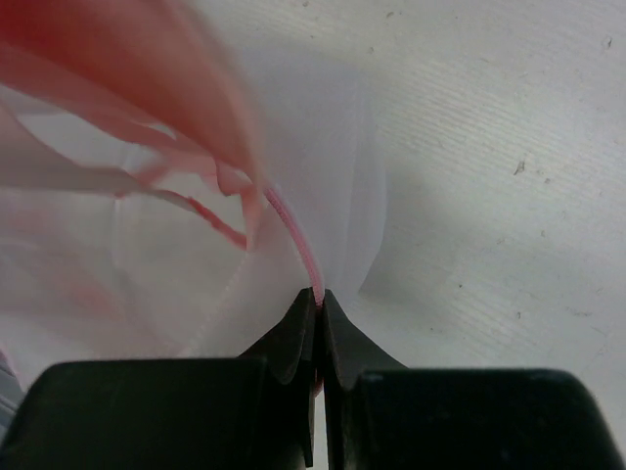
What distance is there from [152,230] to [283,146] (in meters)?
0.10

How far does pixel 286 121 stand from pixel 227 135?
3.5 centimetres

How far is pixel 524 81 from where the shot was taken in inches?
7.27

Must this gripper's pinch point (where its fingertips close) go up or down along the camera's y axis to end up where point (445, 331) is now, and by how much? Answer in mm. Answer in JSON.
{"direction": "down", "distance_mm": 33}

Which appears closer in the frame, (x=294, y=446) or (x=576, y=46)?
(x=294, y=446)

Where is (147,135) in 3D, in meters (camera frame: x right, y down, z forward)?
(-0.104, -0.063, 0.230)

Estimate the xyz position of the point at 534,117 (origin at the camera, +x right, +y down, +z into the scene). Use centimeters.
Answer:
(10.5, -6.1, 18.7)

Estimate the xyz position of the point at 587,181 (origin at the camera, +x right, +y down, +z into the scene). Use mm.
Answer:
(131, -29, 187)

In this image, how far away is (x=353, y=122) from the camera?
20.6cm

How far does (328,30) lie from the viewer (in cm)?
19.9

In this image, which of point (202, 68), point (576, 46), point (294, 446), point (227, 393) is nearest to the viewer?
point (227, 393)

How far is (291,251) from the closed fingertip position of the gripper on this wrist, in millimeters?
79

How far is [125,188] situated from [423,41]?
194 millimetres

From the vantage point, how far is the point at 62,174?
24.6 cm

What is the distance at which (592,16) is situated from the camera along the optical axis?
17.4cm

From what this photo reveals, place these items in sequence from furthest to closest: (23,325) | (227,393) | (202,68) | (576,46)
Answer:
(23,325), (202,68), (576,46), (227,393)

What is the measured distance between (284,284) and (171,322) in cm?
8.4

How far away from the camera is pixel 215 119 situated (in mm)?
220

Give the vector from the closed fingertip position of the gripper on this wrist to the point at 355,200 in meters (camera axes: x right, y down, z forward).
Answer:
(0.021, -0.041, 0.064)

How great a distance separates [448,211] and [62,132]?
239 mm

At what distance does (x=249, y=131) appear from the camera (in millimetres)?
219

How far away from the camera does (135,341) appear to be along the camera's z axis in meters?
0.26

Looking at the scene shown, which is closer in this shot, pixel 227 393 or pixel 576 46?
pixel 227 393

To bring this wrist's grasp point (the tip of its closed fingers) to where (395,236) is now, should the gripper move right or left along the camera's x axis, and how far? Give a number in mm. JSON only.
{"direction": "right", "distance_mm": 43}

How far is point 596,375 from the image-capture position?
8.05 inches

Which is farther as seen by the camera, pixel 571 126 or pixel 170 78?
pixel 170 78

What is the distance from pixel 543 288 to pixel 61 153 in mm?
298
